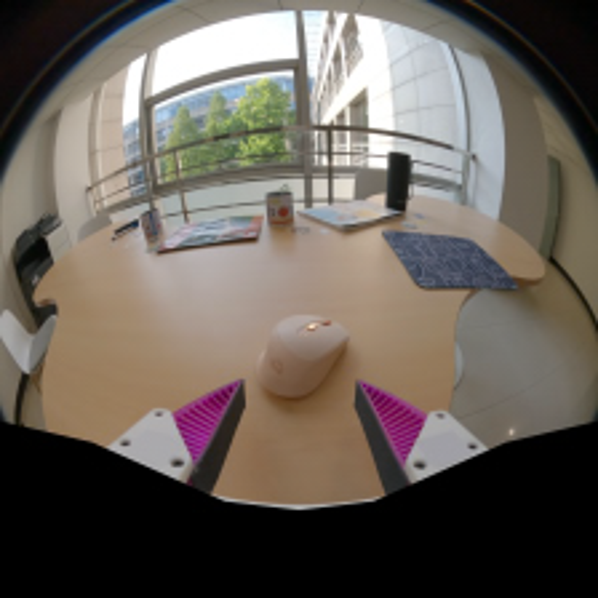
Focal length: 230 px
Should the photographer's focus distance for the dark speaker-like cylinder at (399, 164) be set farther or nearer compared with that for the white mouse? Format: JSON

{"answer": "farther"}

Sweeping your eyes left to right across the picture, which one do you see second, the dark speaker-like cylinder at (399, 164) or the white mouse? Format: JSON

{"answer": "the dark speaker-like cylinder"}

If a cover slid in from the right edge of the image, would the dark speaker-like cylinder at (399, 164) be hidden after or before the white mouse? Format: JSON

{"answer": "before"}

